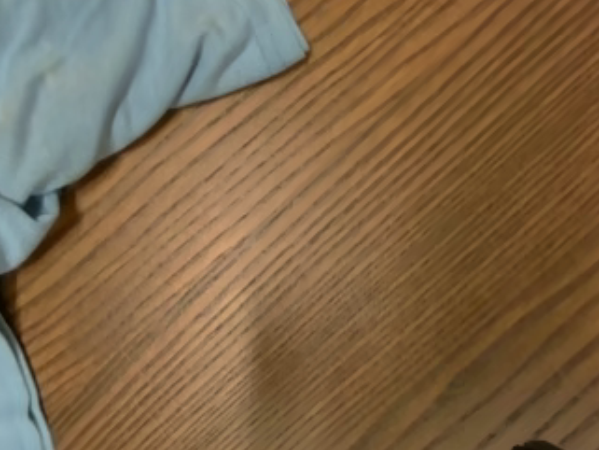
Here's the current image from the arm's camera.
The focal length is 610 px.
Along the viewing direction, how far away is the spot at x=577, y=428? approx. 244 millimeters
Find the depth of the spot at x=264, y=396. approx. 252 millimeters
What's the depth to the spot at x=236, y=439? approx. 251 millimeters
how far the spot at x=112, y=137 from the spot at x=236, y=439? approx. 142 millimeters
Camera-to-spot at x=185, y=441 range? approx. 253 millimeters
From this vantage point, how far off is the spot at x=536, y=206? approx. 251 millimeters
